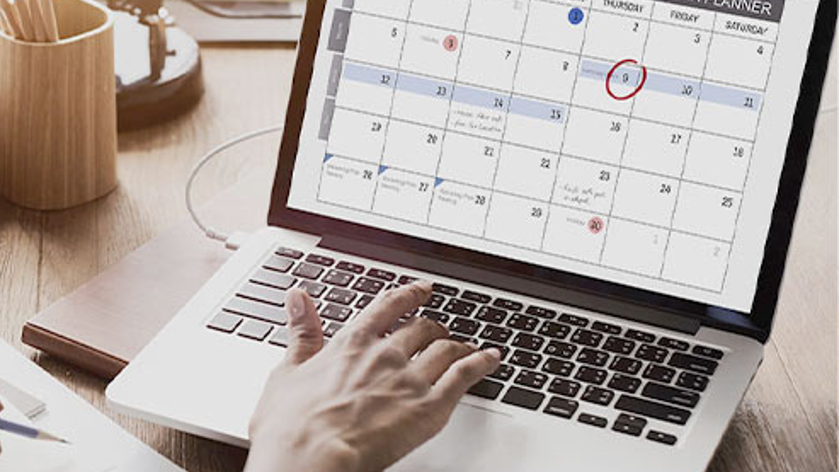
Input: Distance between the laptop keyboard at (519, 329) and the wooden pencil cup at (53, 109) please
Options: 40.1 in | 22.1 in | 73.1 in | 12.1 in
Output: 12.1 in
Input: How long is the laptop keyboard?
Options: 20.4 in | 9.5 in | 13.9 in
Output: 9.5 in
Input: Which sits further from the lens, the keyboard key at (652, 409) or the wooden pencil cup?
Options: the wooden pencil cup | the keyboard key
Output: the wooden pencil cup
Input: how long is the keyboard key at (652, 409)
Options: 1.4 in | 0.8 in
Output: 1.4 in
